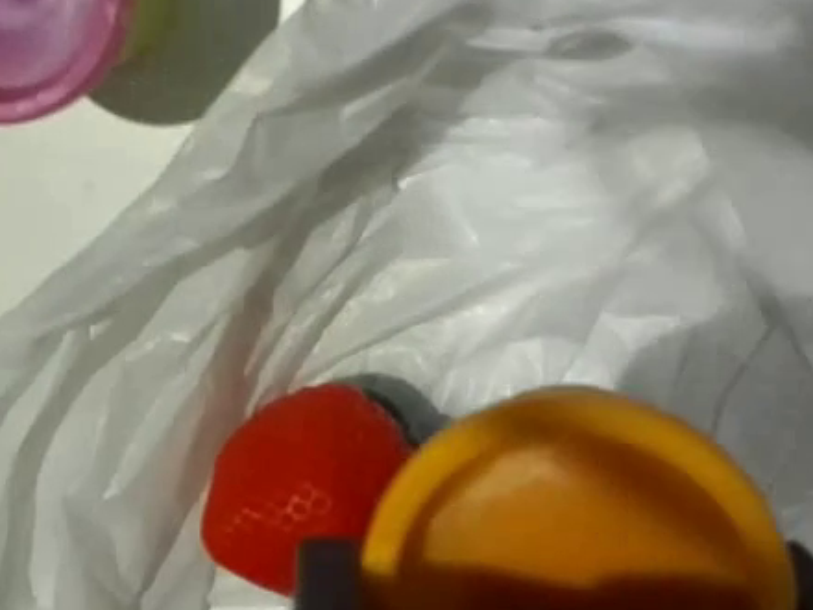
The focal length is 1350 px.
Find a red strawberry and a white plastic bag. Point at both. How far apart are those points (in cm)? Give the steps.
Red strawberry: at (307, 463), depth ≈ 26.7 cm
White plastic bag: at (667, 135), depth ≈ 26.3 cm
Gap across the image ≈ 9.4 cm
Depth gap = 26.7 - 26.3 = 0.4 cm
Straight-line distance = √(gap across the image² + depth gap²) = √(9.4² + 0.4²) = 9.4 cm
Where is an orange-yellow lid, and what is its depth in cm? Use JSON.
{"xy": [577, 573], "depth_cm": 15.1}
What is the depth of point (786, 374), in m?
0.273
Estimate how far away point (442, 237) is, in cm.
27.9
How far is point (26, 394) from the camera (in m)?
0.273
